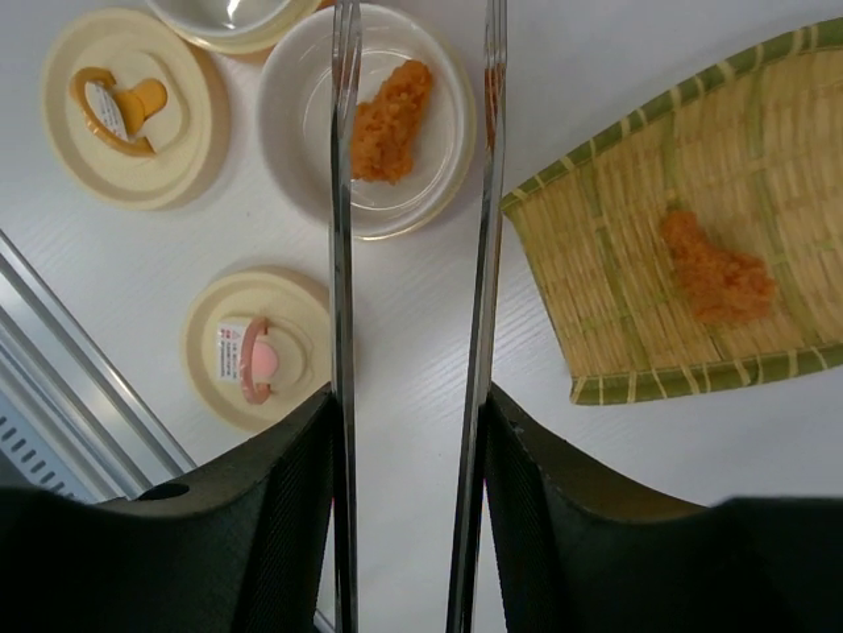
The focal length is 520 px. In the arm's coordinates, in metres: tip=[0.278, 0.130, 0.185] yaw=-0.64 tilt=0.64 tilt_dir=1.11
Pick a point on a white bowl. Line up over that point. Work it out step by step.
White bowl: at (294, 92)
Where the gripper would land: (450, 285)
Gap right in the picture ≈ -0.082 m
Gap up in the picture ≈ 0.106 m
Picture right, in the arm's axes = (cos(yaw), sin(yaw)) = (cos(-0.64), sin(-0.64)) = (0.802, -0.597)
Picture up, in the arm's axes = (-sin(yaw), cos(yaw)) = (0.597, 0.802)
Move = gap right × picture right + gap up × picture up = -0.082 × (0.802, -0.597) + 0.106 × (0.597, 0.802) = (-0.002, 0.134) m
New position = tip + move = (0.278, 0.130) + (-0.002, 0.134) = (0.276, 0.264) m
Length of the move = √((-0.002)² + 0.134²) = 0.134 m
Lined up before moving (within 0.02 m)? 0.134 ≥ 0.02, so no
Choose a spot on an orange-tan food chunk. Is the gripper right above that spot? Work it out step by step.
Orange-tan food chunk: at (387, 121)
Where the gripper would land: (450, 285)
Gap right in the picture ≈ -0.032 m
Gap up in the picture ≈ 0.091 m
Picture right, in the arm's axes = (cos(yaw), sin(yaw)) = (cos(-0.64), sin(-0.64)) = (0.802, -0.597)
Picture up, in the arm's axes = (-sin(yaw), cos(yaw)) = (0.597, 0.802)
Move = gap right × picture right + gap up × picture up = -0.032 × (0.802, -0.597) + 0.091 × (0.597, 0.802) = (0.029, 0.092) m
New position = tip + move = (0.278, 0.130) + (0.029, 0.092) = (0.307, 0.222) m
Length of the move = √(0.029² + 0.092²) = 0.096 m
Lined up (within 0.02 m)? 0.096 ≥ 0.02, so no
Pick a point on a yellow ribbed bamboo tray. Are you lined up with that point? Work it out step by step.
Yellow ribbed bamboo tray: at (739, 145)
Where the gripper would land: (450, 285)
Gap right in the picture ≈ 0.153 m
Gap up in the picture ≈ 0.083 m
Picture right, in the arm's axes = (cos(yaw), sin(yaw)) = (cos(-0.64), sin(-0.64)) = (0.802, -0.597)
Picture up, in the arm's axes = (-sin(yaw), cos(yaw)) = (0.597, 0.802)
Move = gap right × picture right + gap up × picture up = 0.153 × (0.802, -0.597) + 0.083 × (0.597, 0.802) = (0.172, -0.025) m
New position = tip + move = (0.278, 0.130) + (0.172, -0.025) = (0.450, 0.105) m
Length of the move = √(0.172² + (-0.025)²) = 0.174 m
Lined up (within 0.02 m)? 0.174 ≥ 0.02, so no
